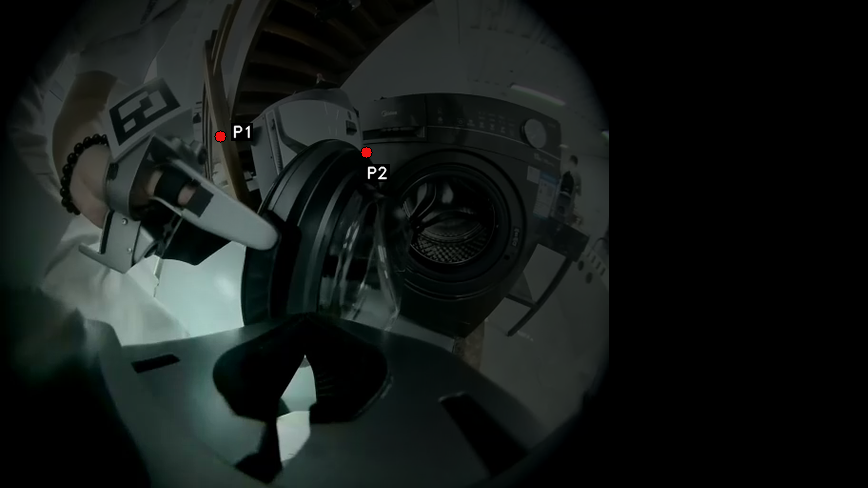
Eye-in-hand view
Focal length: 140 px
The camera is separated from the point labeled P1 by 106.0 cm.
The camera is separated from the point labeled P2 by 40.5 cm.
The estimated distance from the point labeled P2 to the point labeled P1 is 140.3 cm.
